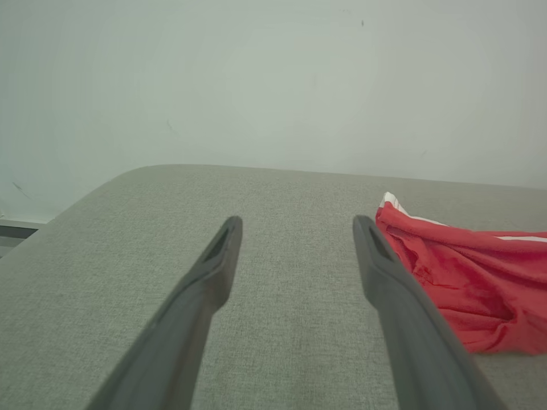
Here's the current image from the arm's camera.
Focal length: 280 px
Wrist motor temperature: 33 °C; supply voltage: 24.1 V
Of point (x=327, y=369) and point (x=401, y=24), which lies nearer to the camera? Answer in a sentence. In this photo, of point (x=327, y=369) and point (x=401, y=24), the one closer to the camera is point (x=327, y=369).
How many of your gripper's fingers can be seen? Two
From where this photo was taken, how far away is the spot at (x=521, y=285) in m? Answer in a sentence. The camera sees the spot at (x=521, y=285) at a depth of 0.206 m.
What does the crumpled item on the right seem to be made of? Fabric
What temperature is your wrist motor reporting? My wrist motor is reporting 33 °C.
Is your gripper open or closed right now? Open
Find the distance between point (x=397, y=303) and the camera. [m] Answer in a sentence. Point (x=397, y=303) lies at roughly 0.072 m from the camera.
